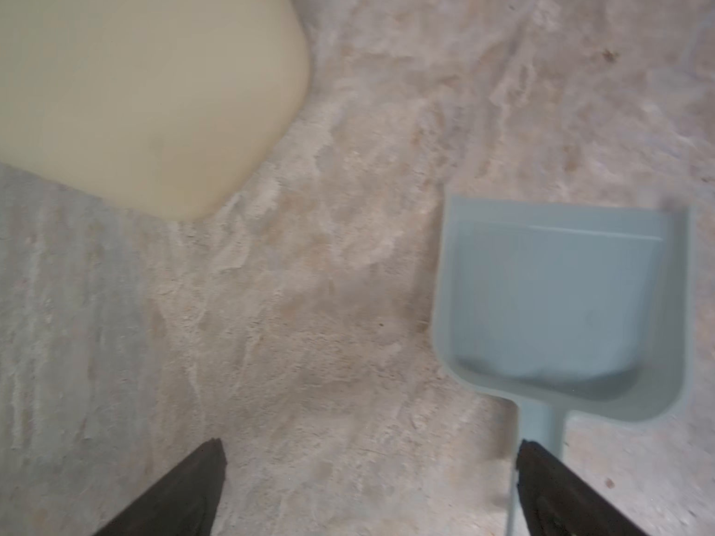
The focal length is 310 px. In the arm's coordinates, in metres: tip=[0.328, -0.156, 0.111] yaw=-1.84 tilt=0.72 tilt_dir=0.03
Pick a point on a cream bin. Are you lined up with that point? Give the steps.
Cream bin: pixel (107, 89)
Going straight down, the gripper lands at: (410, 402)
Offset right in the image ≈ -0.131 m
Offset up in the image ≈ 0.148 m
Image right, in the arm's axes = (cos(yaw), sin(yaw)) = (cos(-1.84), sin(-1.84)) = (-0.266, -0.964)
Image up, in the arm's axes = (-sin(yaw), cos(yaw)) = (0.964, -0.266)
Move = offset right × image right + offset up × image up = -0.131 × (-0.266, -0.964) + 0.148 × (0.964, -0.266) = (0.178, 0.087) m
New position = tip + move = (0.328, -0.156) + (0.178, 0.087) = (0.506, -0.069) m
Distance to move = √(0.178² + 0.087²) = 0.198 m
Lined up (within 0.02 m)? 0.198 ≥ 0.02, so no
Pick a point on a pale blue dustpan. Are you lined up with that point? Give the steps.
Pale blue dustpan: pixel (561, 301)
Going straight down, the gripper lands at: (410, 402)
Offset right in the image ≈ 0.090 m
Offset up in the image ≈ 0.054 m
Image right, in the arm's axes = (cos(yaw), sin(yaw)) = (cos(-1.84), sin(-1.84)) = (-0.266, -0.964)
Image up, in the arm's axes = (-sin(yaw), cos(yaw)) = (0.964, -0.266)
Move = offset right × image right + offset up × image up = 0.090 × (-0.266, -0.964) + 0.054 × (0.964, -0.266) = (0.028, -0.101) m
New position = tip + move = (0.328, -0.156) + (0.028, -0.101) = (0.356, -0.257) m
Distance to move = √(0.028² + (-0.101)²) = 0.105 m
Lined up (within 0.02 m)? 0.105 ≥ 0.02, so no
